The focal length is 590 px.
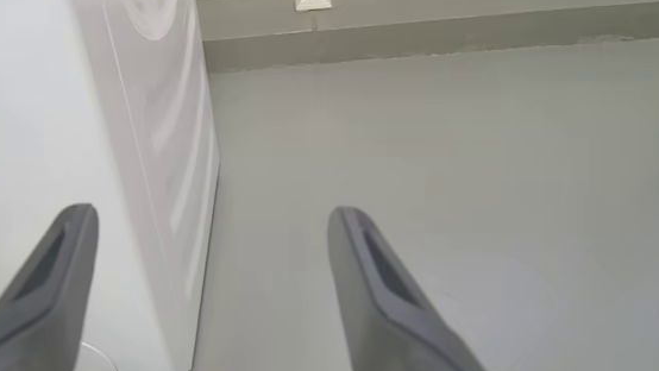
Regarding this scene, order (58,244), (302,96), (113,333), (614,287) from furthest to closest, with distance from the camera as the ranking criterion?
(302,96) > (614,287) > (113,333) > (58,244)

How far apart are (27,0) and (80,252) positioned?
0.960ft

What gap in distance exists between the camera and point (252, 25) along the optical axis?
122.6 cm

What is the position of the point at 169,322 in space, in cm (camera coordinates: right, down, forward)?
(-14.8, 12.9, 52.7)

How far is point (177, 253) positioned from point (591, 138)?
681 millimetres

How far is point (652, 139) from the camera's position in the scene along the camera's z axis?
971 mm

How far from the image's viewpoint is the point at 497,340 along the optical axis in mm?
677

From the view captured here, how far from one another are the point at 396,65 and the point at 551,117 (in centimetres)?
30.6

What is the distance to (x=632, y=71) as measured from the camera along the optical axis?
1.133 meters

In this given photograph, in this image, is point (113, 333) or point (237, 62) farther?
point (237, 62)

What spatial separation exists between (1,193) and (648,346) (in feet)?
2.107

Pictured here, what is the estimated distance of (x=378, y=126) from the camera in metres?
1.033

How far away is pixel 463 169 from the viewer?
3.029 feet

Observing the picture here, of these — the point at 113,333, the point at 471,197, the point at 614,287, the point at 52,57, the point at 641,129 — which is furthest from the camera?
the point at 641,129

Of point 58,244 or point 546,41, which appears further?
point 546,41

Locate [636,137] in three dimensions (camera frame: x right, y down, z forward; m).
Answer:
(0.445, -0.072, 0.977)

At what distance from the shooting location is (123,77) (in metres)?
0.414

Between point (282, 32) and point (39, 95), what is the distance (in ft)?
2.893

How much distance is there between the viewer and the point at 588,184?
887mm

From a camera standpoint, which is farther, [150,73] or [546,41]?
[546,41]

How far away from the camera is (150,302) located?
1.576 feet

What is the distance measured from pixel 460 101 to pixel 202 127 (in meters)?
0.493

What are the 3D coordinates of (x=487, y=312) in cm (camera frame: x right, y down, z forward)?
(17.0, 14.2, 70.9)
